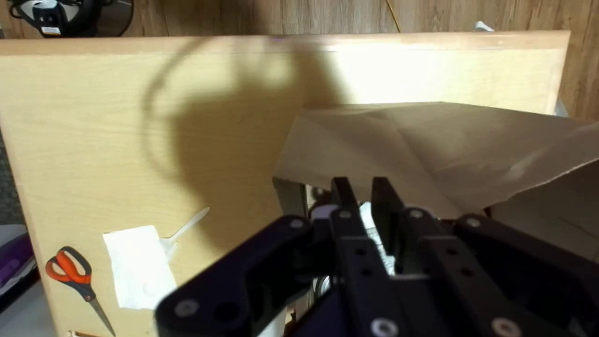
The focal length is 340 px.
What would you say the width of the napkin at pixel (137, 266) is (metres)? roughly 0.112 m
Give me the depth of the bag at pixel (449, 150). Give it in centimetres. roughly 27.3 cm
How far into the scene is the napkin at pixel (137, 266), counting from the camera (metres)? roughly 0.654 m
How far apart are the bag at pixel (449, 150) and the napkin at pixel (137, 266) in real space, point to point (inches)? roughly 24.0 in
